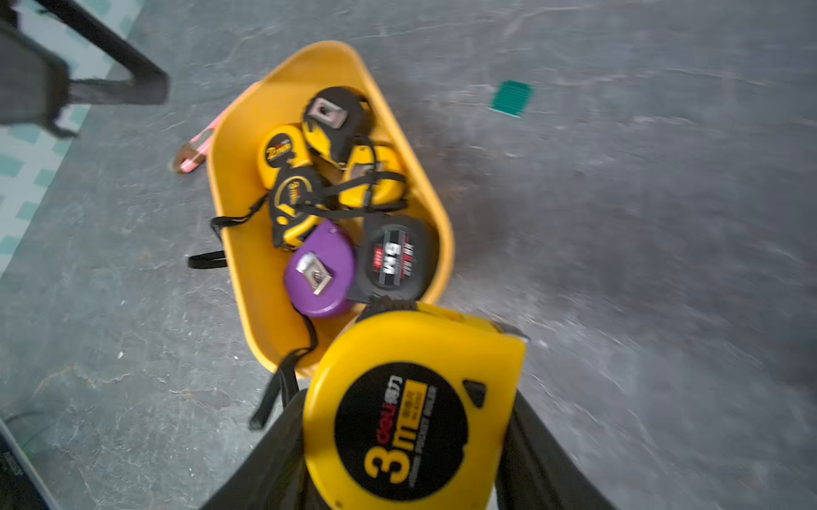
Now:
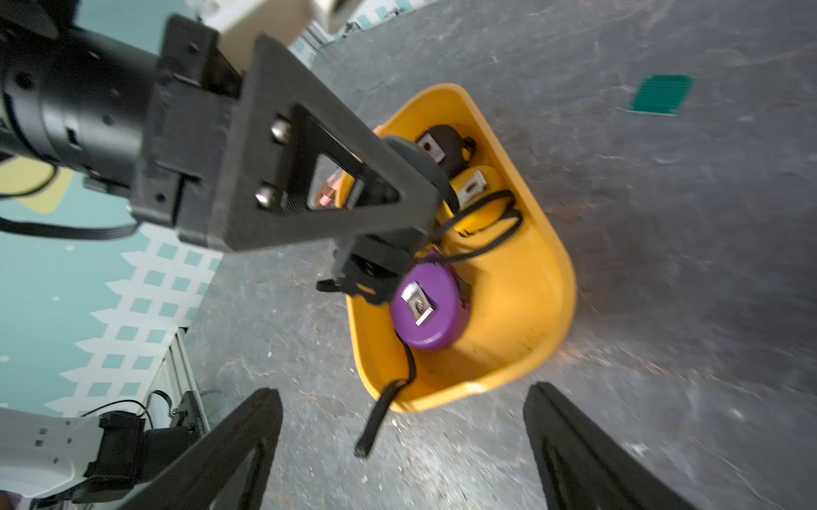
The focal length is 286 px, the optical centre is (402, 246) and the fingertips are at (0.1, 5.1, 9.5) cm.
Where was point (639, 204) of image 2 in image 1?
[494, 189]
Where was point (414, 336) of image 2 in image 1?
[312, 306]
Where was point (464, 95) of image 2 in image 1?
[355, 60]
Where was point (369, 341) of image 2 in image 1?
[261, 313]
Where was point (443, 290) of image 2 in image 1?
[341, 257]
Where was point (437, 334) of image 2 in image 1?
[335, 302]
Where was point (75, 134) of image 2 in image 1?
out of view
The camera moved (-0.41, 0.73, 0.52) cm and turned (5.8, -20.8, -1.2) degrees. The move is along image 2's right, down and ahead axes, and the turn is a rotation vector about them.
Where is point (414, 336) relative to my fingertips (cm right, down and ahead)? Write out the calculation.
Same point in image 1: (312, 306)
Lens distortion: small
Without the rotation = (312, 306) rotated by (-5.8, 20.8, 1.2) degrees = (416, 333)
Parallax in y = 333 - 336 = -3 px, too small to triangulate
Estimated depth ≈ 23.8 cm
Right of the camera ≈ 1.0 cm
Down from the camera ≈ 7.0 cm
From the fingertips = (right, down, depth) - fingertips = (1.0, 7.0, 23.8) - (0.1, 5.1, 9.5) = (0.9, 1.9, 14.3) cm
Is that point where the fingertips would close? no
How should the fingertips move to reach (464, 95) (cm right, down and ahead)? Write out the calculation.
Same point in image 1: (355, 60)
Lens distortion: small
Without the rotation = (355, 60) rotated by (-5.8, 20.8, 1.2) degrees = (463, 98)
Parallax in y = 98 - 95 = 3 px, too small to triangulate
Estimated depth ≈ 24.3 cm
Right of the camera ≈ 5.2 cm
Down from the camera ≈ -12.0 cm
From the fingertips = (right, down, depth) - fingertips = (5.2, -12.0, 24.3) - (0.1, 5.1, 9.5) = (5.1, -17.1, 14.8) cm
Is that point where the fingertips would close? no
